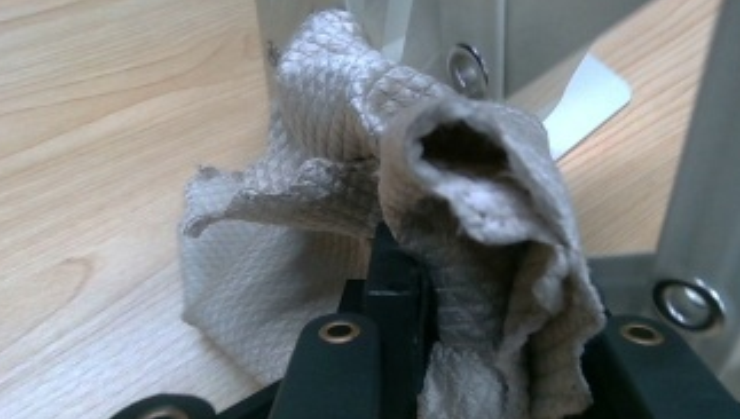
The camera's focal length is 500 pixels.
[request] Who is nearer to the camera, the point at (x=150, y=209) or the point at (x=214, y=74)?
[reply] The point at (x=150, y=209) is the nearer one.
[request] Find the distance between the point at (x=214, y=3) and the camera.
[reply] That's 22.0 centimetres.
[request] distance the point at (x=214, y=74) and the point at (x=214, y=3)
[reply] The distance is about 4.1 centimetres.
